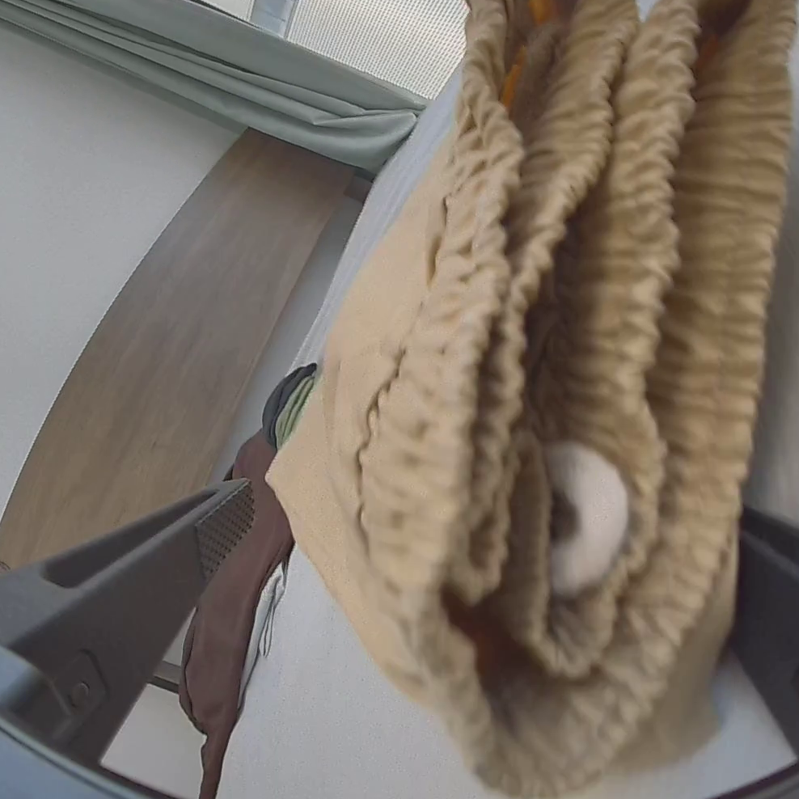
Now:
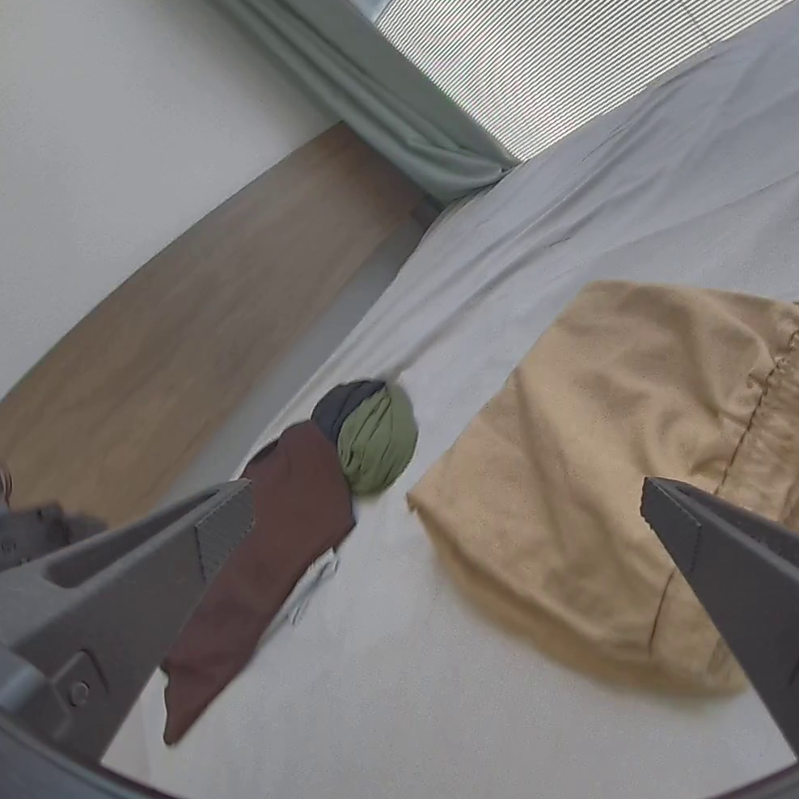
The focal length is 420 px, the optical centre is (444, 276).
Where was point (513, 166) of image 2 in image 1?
[424, 108]
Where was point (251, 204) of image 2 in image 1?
[178, 239]
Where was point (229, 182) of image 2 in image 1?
[152, 226]
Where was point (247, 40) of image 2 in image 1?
[133, 86]
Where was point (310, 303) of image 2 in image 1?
[267, 315]
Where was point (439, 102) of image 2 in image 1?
[329, 72]
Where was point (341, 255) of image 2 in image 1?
[284, 257]
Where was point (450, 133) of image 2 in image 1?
[352, 98]
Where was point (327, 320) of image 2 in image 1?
[288, 326]
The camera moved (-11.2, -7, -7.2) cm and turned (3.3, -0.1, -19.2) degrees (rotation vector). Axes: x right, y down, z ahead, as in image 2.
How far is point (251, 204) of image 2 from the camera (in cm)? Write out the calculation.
Same point in image 1: (178, 239)
Lens distortion: too large to triangulate
Depth ~ 108.7 cm
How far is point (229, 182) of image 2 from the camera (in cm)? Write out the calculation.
Same point in image 1: (152, 226)
Lens distortion: too large to triangulate
Depth ~ 110.2 cm
